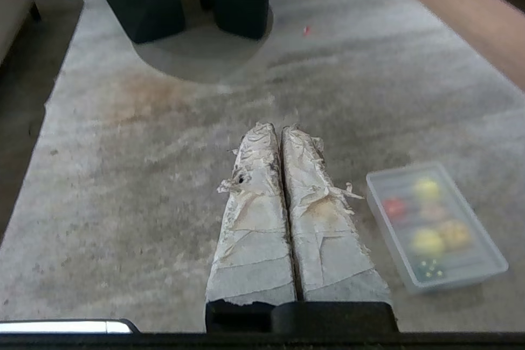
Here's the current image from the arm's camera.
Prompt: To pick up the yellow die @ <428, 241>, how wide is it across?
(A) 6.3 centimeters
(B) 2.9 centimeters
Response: (A)

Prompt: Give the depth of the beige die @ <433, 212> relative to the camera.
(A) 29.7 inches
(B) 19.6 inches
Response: (A)

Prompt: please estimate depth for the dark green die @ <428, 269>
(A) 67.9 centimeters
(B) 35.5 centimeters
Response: (A)

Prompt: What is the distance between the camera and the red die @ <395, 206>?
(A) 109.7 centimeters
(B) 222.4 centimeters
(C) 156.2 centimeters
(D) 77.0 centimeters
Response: (D)

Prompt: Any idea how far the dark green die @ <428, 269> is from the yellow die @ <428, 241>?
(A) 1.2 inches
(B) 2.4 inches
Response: (B)

